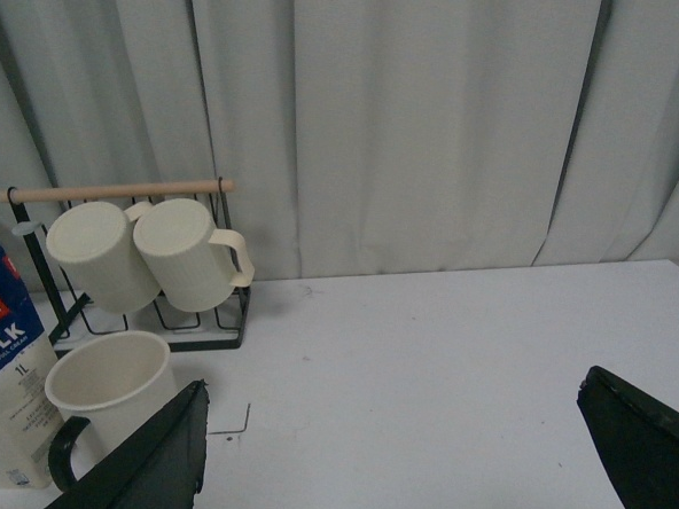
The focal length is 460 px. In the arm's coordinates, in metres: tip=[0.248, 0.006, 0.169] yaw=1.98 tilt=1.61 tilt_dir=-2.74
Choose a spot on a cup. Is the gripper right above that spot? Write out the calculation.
Cup: pixel (181, 245)
Spot straight below the gripper: below the image
Offset right in the image ≈ -0.156 m
Offset up in the image ≈ 0.309 m
Image right, in the arm's axes = (cos(yaw), sin(yaw)) = (cos(1.98), sin(1.98)) = (-0.398, 0.917)
Image up, in the arm's axes = (-sin(yaw), cos(yaw)) = (-0.917, -0.398)
Move = offset right × image right + offset up × image up = -0.156 × (-0.398, 0.917) + 0.309 × (-0.917, -0.398) = (-0.221, -0.266) m
New position = tip + move = (0.248, 0.006) + (-0.221, -0.266) = (0.027, -0.260) m
Distance to move = √((-0.221)² + (-0.266)²) = 0.346 m
Lined up (within 0.02 m)? 0.346 ≥ 0.02, so no
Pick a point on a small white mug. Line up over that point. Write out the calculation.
Small white mug: pixel (115, 381)
Spot straight below the gripper: below the image
Offset right in the image ≈ -0.221 m
Offset up in the image ≈ 0.250 m
Image right, in the arm's axes = (cos(yaw), sin(yaw)) = (cos(1.98), sin(1.98)) = (-0.398, 0.917)
Image up, in the arm's axes = (-sin(yaw), cos(yaw)) = (-0.917, -0.398)
Move = offset right × image right + offset up × image up = -0.221 × (-0.398, 0.917) + 0.250 × (-0.917, -0.398) = (-0.141, -0.302) m
New position = tip + move = (0.248, 0.006) + (-0.141, -0.302) = (0.107, -0.296) m
Distance to move = √((-0.141)² + (-0.302)²) = 0.333 m
Lined up before the move (within 0.02 m)? 0.333 ≥ 0.02, so no
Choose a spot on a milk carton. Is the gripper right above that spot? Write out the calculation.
Milk carton: pixel (15, 423)
Spot straight below the gripper: below the image
Offset right in the image ≈ -0.259 m
Offset up in the image ≈ 0.174 m
Image right, in the arm's axes = (cos(yaw), sin(yaw)) = (cos(1.98), sin(1.98)) = (-0.398, 0.917)
Image up, in the arm's axes = (-sin(yaw), cos(yaw)) = (-0.917, -0.398)
Move = offset right × image right + offset up × image up = -0.259 × (-0.398, 0.917) + 0.174 × (-0.917, -0.398) = (-0.056, -0.307) m
New position = tip + move = (0.248, 0.006) + (-0.056, -0.307) = (0.192, -0.301) m
Distance to move = √((-0.056)² + (-0.307)²) = 0.312 m
Lined up (within 0.02 m)? 0.312 ≥ 0.02, so no
